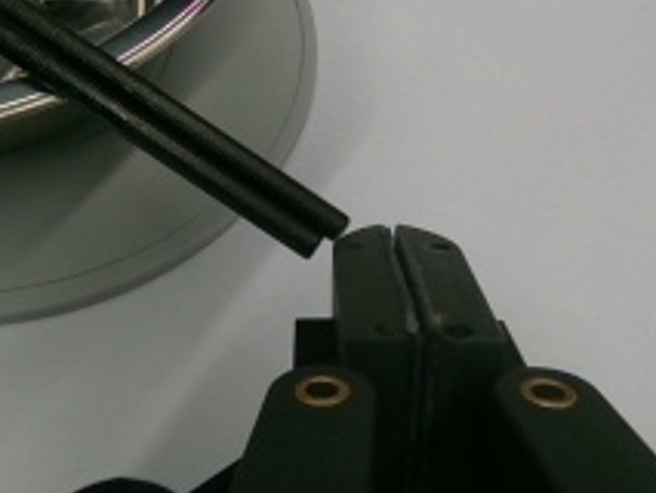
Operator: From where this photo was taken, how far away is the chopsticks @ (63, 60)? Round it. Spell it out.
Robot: Four inches.
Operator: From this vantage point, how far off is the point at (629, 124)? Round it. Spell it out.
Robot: Seven inches.
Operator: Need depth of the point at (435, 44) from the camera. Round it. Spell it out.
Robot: Eight inches.
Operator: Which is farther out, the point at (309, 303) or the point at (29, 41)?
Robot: The point at (309, 303).
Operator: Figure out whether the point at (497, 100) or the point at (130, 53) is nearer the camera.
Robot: The point at (130, 53).
